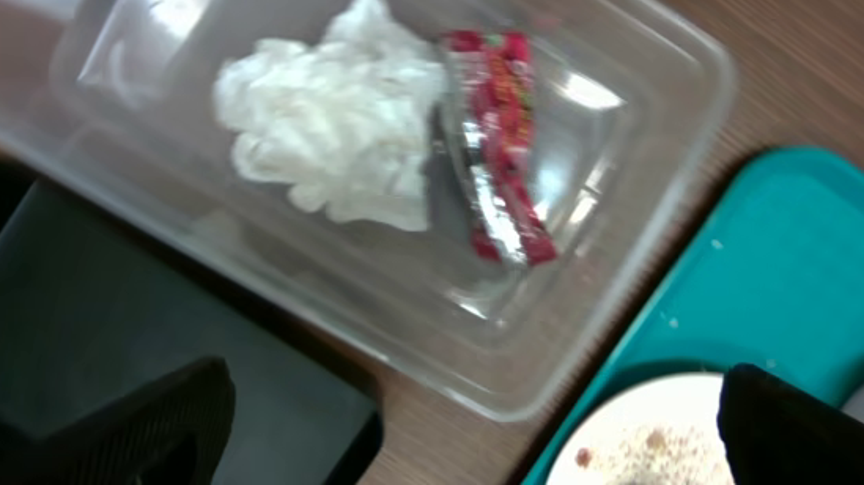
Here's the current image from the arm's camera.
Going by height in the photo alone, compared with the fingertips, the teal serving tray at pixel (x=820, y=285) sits higher.
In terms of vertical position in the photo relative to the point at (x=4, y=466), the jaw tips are further up.
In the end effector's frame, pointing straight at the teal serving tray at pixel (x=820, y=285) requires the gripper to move down.
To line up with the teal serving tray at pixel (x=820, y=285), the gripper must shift right.
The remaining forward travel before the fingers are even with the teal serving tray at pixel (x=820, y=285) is 19.8 centimeters.
